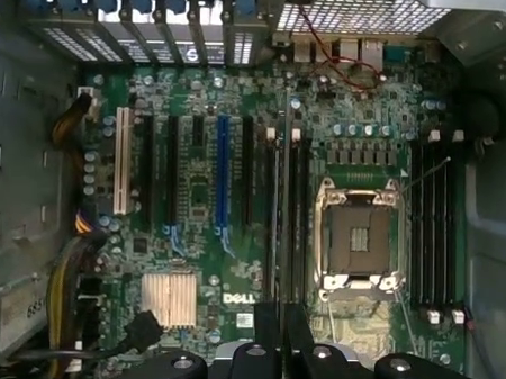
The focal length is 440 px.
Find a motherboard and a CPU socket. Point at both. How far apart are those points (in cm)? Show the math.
Motherboard: at (274, 180), depth ≈ 37.0 cm
CPU socket: at (354, 219), depth ≈ 37.3 cm
Gap across the image ≈ 7.5 cm
Depth gap = 37.3 - 37.0 = 0.3 cm
Distance = sqrt(gap across the image^2 + depth gap^2) = sqrt(7.5^2 + 0.3^2) = 7.5 cm
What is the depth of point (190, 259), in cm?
36.8
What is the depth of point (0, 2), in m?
0.24
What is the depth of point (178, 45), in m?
0.32
